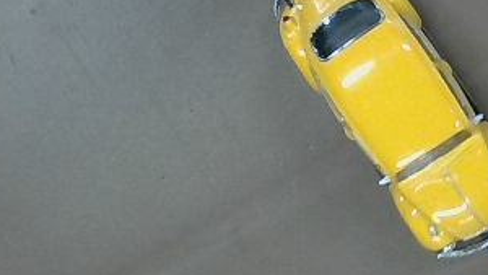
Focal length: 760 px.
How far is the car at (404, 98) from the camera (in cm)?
27.4
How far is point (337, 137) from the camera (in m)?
0.30
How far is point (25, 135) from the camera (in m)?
0.31
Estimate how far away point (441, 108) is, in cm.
26.4
